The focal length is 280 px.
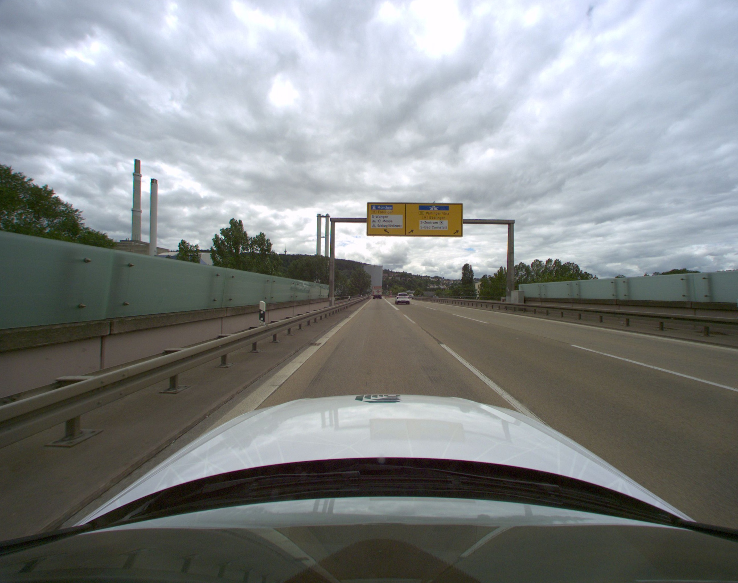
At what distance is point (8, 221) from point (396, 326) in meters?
29.9

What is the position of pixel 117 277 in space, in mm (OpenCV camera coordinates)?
(-3853, -185, 4146)

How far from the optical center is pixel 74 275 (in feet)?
11.9

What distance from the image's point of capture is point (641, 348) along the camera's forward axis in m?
7.08

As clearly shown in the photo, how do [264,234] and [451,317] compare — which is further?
[264,234]

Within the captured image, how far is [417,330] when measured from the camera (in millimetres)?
10967

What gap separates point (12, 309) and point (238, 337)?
268cm

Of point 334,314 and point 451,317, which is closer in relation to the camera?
point 451,317

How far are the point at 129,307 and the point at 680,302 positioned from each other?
16.3 metres

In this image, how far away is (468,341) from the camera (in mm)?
8413

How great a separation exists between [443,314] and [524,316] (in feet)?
16.8

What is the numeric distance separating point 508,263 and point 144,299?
24385mm

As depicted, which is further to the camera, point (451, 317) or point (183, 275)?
point (451, 317)

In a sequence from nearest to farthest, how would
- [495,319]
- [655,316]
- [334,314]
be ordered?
1. [655,316]
2. [495,319]
3. [334,314]

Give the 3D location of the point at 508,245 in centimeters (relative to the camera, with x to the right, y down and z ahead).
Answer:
(1142, -371, 2348)

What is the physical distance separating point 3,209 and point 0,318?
29.0 metres

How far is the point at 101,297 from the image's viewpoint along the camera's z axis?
3943mm

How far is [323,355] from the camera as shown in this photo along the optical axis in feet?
21.8

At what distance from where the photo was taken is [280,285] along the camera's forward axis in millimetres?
11046

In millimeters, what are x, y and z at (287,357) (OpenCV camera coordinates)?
(-2024, 1563, 6486)

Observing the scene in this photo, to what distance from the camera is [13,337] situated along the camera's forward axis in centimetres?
291

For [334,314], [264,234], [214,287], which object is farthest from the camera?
[264,234]

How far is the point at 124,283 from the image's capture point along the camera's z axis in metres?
4.29
